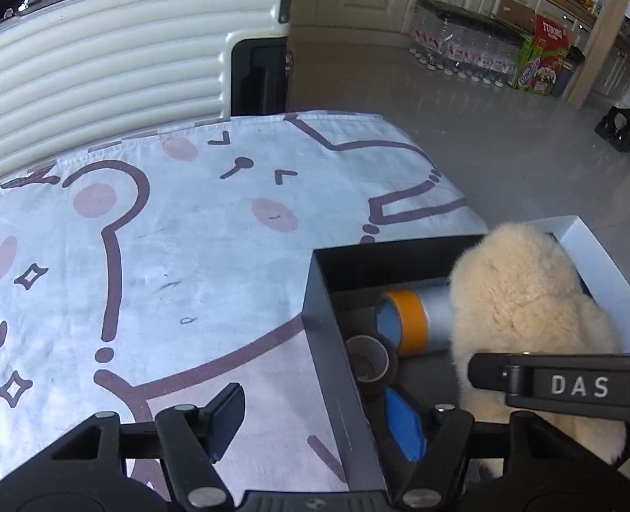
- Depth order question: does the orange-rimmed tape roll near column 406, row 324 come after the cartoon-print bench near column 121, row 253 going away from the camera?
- Nope.
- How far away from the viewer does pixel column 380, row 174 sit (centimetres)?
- 36.0cm.
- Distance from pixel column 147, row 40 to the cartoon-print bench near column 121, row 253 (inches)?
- 8.4in.
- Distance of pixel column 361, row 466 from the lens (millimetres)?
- 147mm.
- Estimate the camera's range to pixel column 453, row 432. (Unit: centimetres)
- 7.9cm.
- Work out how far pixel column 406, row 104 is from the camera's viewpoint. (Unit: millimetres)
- 883mm.
